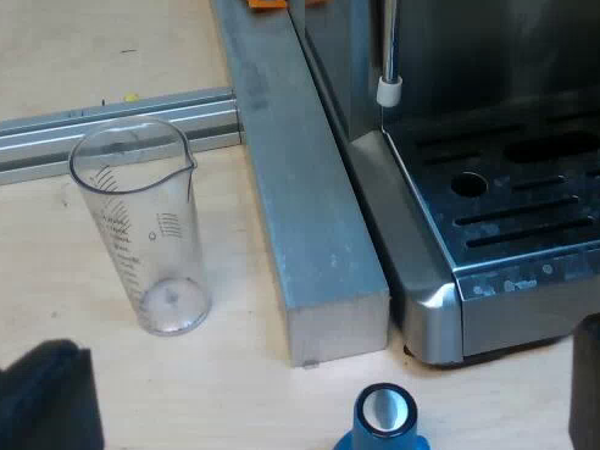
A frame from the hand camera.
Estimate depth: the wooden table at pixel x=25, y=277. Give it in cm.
43.2 centimeters
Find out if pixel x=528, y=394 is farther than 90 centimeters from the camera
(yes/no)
no
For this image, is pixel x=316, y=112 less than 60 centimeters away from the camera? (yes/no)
yes
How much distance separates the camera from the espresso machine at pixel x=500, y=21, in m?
0.394 meters
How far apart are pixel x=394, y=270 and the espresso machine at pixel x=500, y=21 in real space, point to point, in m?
0.149 meters
